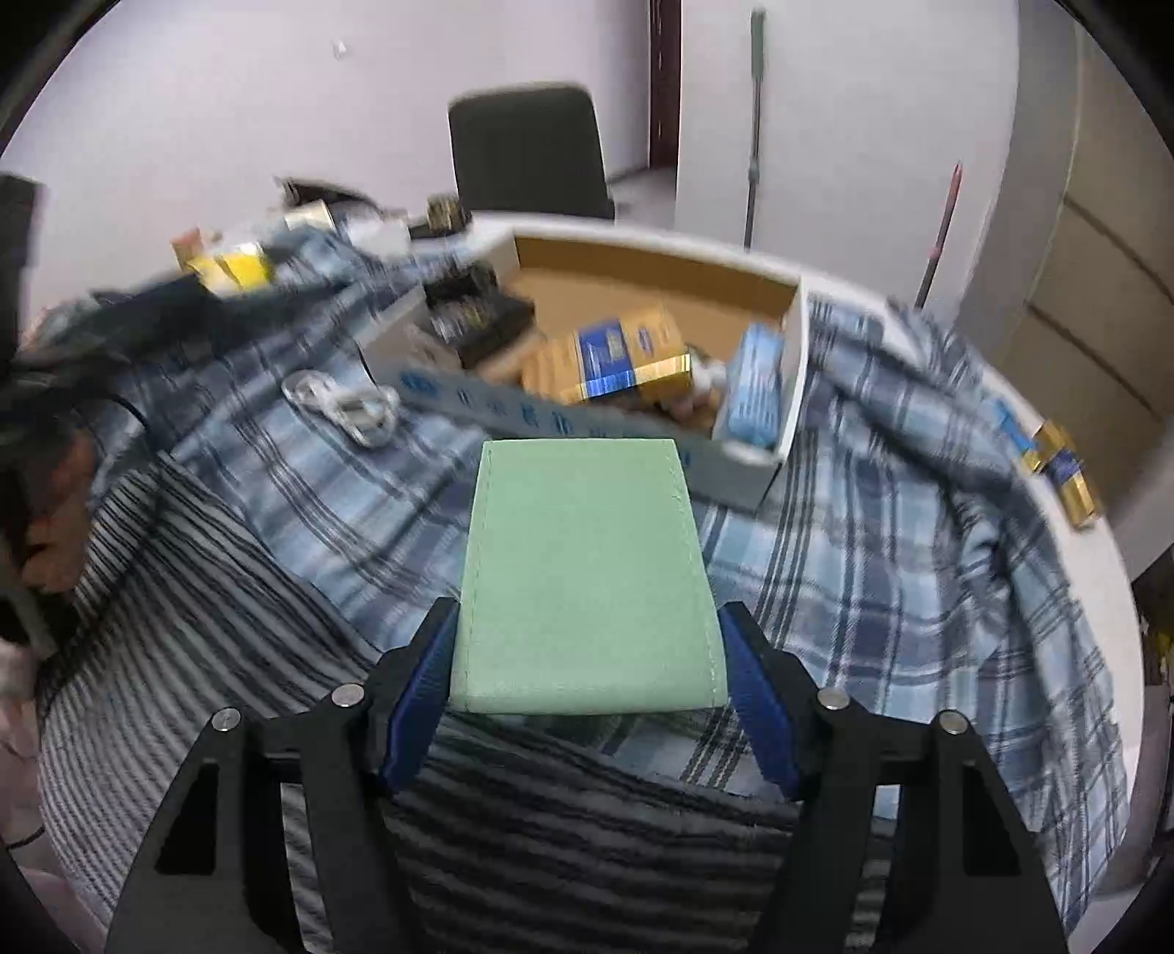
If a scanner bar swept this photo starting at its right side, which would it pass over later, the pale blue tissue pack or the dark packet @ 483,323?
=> the dark packet
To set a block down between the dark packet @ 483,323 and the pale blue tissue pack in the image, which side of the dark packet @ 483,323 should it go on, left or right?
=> right
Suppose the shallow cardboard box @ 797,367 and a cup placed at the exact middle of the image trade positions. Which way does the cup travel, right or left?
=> right
